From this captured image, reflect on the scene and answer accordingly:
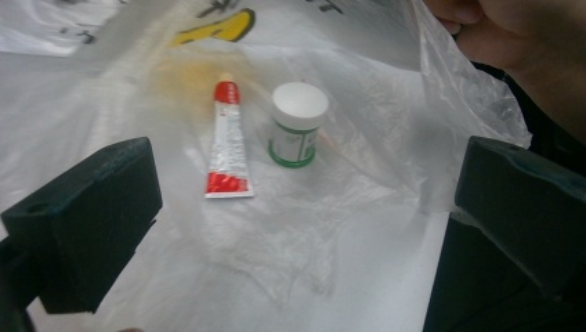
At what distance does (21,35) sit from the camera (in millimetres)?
269

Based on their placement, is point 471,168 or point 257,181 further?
point 257,181

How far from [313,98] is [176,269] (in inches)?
5.72

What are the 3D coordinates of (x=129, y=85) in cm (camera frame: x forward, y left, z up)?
(25.8, 14.2, 7.0)

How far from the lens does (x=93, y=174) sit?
0.061 m

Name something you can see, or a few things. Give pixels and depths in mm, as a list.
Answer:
- green label (293, 145): 227 mm
- red-and-white tube (228, 143): 238 mm

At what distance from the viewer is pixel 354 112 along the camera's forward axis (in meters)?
0.295

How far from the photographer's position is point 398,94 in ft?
1.063

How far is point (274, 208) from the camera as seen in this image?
0.708ft

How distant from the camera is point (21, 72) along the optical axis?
9.68 inches

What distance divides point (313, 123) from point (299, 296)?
113 millimetres

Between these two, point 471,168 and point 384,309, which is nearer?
point 471,168

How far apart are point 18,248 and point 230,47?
12.27 inches

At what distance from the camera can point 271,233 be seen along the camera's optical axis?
0.203 metres

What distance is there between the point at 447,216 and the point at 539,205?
0.186m

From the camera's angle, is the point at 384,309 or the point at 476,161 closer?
the point at 476,161

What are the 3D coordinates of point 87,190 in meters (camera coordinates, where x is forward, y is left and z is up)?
(0.058, 0.040, -0.005)

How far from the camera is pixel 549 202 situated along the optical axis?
0.197 feet
